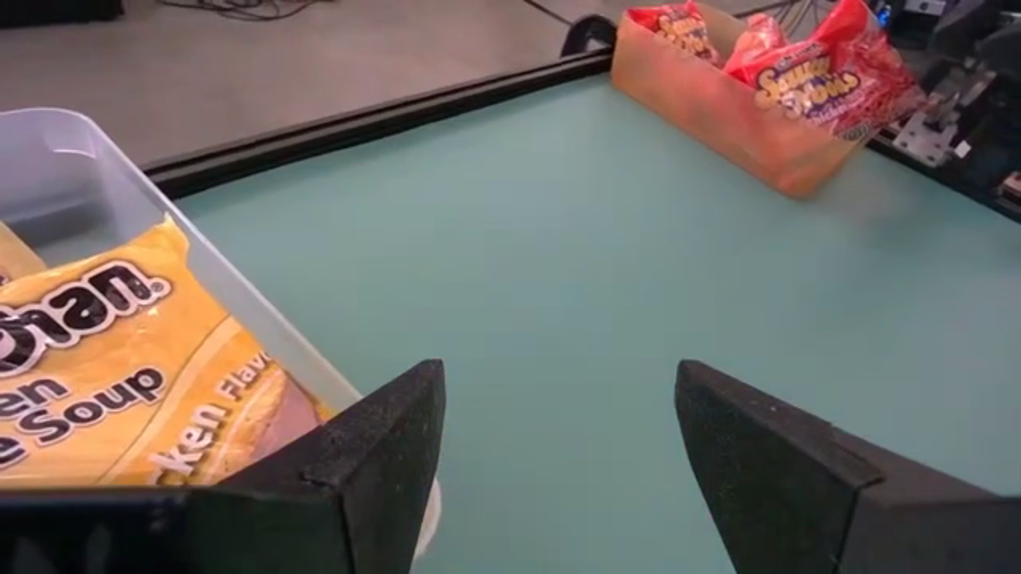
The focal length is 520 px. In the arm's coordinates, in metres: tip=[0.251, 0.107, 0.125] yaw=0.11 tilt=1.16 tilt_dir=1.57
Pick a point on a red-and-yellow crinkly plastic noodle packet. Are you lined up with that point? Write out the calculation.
Red-and-yellow crinkly plastic noodle packet: pixel (150, 399)
Going straight down, the gripper lands: below the image
Offset right in the image ≈ -0.095 m
Offset up in the image ≈ 0.008 m
Image right, in the arm's axes = (cos(yaw), sin(yaw)) = (cos(0.11), sin(0.11)) = (0.994, 0.110)
Image up, in the arm's axes = (-sin(yaw), cos(yaw)) = (-0.110, 0.994)
Move = offset right · image right + offset up · image up = -0.095 · (0.994, 0.110) + 0.008 · (-0.110, 0.994) = (-0.095, -0.002) m
Goal = tip + move = (0.251, 0.107) + (-0.095, -0.002) = (0.156, 0.105) m
Length of the move = √((-0.095)² + (-0.002)²) = 0.095 m
Lined up (within 0.02 m)? 0.095 ≥ 0.02, so no
